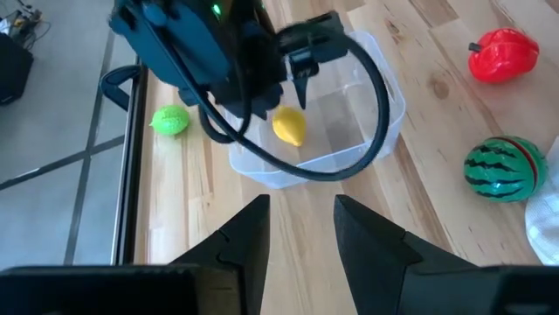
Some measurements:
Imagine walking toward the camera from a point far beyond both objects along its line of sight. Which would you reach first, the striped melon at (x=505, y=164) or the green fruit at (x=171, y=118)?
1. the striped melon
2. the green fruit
2
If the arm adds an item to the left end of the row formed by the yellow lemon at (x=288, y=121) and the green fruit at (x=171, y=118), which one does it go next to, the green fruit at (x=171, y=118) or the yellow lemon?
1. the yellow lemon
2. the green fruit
2
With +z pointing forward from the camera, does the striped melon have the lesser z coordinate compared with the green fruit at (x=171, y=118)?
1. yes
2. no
1
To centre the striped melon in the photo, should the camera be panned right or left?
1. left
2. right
2
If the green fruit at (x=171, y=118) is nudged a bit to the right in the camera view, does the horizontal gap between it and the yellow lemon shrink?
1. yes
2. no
1
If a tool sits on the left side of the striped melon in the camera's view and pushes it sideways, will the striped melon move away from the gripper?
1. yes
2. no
1
